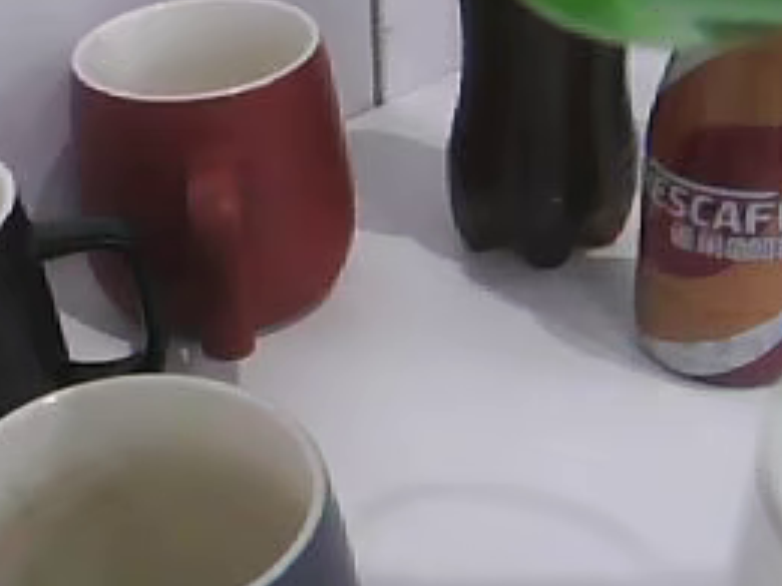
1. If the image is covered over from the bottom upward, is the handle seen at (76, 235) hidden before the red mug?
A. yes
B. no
A
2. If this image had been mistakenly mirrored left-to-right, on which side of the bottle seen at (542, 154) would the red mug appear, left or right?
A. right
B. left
A
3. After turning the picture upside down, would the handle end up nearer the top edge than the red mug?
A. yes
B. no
A
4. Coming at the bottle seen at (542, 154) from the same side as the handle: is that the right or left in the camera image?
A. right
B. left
B
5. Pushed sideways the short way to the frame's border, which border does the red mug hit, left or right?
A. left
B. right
A
